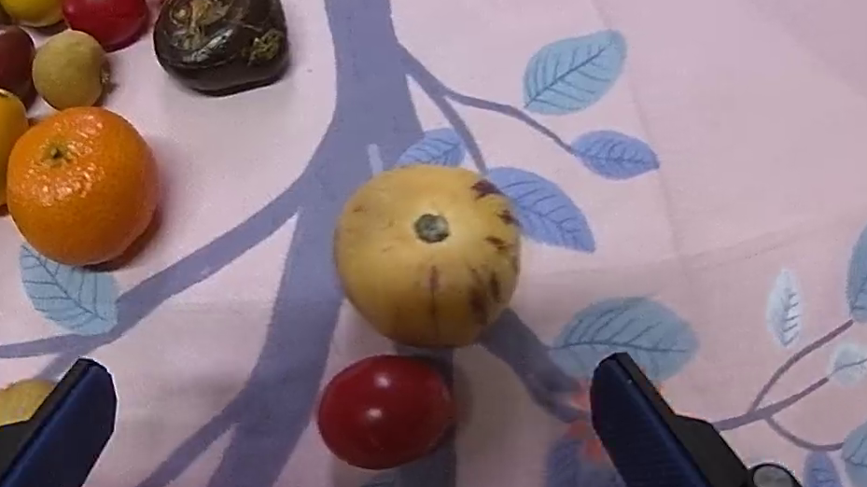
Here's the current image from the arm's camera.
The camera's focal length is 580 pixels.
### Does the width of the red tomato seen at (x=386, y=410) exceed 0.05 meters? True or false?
false

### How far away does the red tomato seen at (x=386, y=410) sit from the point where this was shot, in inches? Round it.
5

